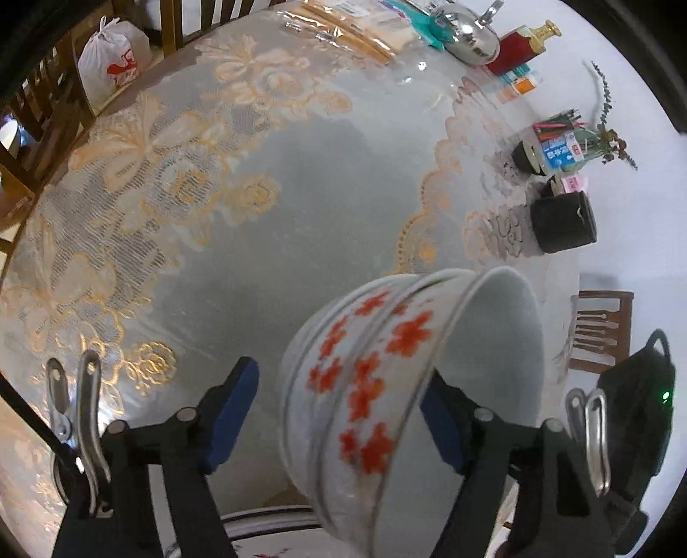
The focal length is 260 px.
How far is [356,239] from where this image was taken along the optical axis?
0.179m

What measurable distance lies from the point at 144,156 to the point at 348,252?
6.18 inches

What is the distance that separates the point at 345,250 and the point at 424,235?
7.8 centimetres

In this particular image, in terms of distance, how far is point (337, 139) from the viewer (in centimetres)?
17.9

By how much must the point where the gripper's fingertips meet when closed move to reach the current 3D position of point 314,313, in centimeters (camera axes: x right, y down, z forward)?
(-1.1, -2.2, 3.3)

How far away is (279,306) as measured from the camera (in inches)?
6.11

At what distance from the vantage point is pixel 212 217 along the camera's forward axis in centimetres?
14.1

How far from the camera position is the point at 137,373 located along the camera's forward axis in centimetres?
11.7

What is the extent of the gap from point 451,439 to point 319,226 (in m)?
0.143

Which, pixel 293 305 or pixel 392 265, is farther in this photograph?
pixel 392 265

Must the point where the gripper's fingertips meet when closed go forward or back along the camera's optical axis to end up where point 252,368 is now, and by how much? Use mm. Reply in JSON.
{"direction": "back", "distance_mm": 21}

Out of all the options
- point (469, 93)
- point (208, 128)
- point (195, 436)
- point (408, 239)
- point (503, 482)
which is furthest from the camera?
point (469, 93)

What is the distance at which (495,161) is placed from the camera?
283mm

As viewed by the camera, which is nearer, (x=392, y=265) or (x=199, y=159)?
(x=199, y=159)

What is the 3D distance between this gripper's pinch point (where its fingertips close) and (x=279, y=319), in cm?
4.4

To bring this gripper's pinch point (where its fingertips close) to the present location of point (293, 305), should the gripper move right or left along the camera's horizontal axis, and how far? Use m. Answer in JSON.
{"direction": "left", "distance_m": 0.023}

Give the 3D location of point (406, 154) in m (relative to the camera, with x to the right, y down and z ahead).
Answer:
(0.067, -0.125, 0.207)

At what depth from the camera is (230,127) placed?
14.6 cm

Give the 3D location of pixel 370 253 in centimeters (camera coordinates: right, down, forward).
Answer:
(2.7, -2.8, 18.3)

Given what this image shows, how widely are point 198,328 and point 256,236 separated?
0.064 metres

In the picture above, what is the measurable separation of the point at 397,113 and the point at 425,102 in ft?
0.216

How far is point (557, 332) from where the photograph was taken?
0.350 m

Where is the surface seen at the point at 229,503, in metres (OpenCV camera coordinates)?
(-0.072, 0.146, 0.129)

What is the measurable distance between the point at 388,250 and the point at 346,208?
0.144 feet

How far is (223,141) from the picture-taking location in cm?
14.4

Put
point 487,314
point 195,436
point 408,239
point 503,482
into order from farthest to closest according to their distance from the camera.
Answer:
point 408,239 > point 487,314 > point 195,436 > point 503,482
